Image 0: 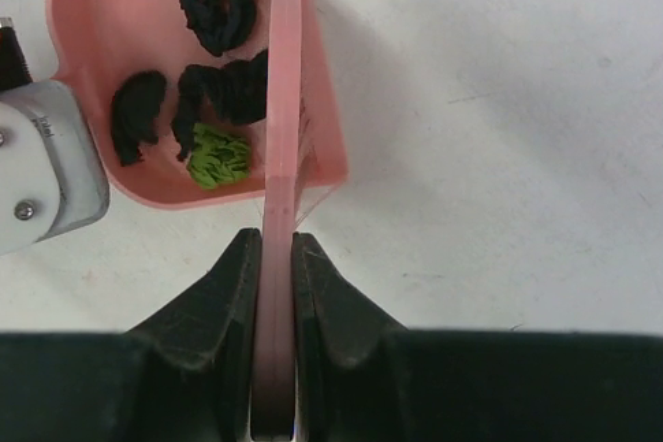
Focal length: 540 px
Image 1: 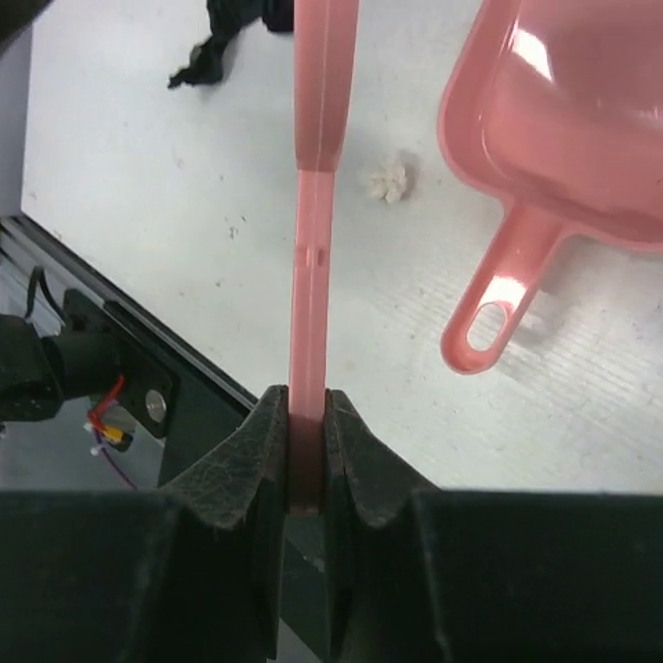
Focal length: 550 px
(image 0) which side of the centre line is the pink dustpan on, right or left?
left
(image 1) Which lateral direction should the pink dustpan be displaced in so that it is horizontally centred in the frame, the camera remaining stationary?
left
